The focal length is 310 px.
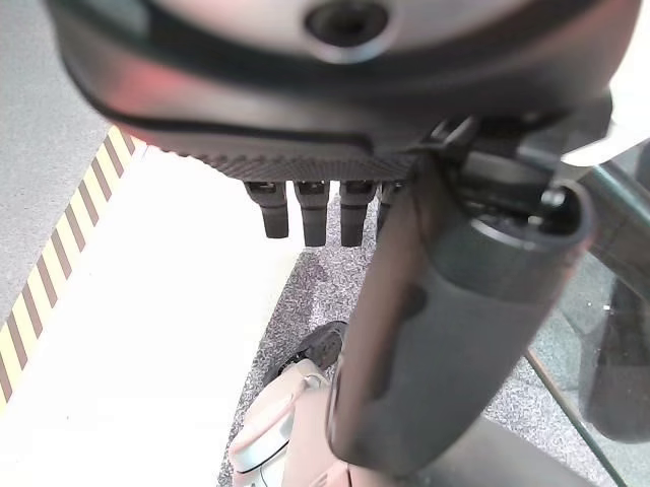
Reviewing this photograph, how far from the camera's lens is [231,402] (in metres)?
0.57

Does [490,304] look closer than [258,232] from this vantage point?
Yes

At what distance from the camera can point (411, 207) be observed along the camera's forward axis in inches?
2.36

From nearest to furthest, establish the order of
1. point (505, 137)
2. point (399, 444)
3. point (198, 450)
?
1. point (505, 137)
2. point (399, 444)
3. point (198, 450)

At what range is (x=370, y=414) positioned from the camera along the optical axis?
0.297 feet

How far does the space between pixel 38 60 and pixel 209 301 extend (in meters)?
0.76

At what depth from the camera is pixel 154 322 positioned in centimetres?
59.4

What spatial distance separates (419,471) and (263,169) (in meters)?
0.11

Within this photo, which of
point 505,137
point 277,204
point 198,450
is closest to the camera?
point 505,137

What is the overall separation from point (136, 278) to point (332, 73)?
2.298 ft

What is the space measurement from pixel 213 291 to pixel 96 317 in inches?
8.77

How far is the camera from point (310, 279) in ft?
2.05

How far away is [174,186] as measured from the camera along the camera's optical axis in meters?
0.66

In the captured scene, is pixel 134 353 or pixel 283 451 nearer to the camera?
pixel 283 451

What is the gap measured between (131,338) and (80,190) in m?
0.34

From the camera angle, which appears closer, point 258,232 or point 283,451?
point 283,451

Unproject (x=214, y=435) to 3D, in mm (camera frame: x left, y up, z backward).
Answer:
(225, -324, -554)

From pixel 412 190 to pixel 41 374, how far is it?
2.591 ft

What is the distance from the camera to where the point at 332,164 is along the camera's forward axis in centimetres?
8.0

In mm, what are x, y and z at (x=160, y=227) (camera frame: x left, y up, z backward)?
(373, 61, -639)

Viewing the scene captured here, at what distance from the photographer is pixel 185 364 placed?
579 millimetres

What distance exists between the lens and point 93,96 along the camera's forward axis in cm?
5.6

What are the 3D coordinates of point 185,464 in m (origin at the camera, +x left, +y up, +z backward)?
(0.272, -0.367, -0.540)
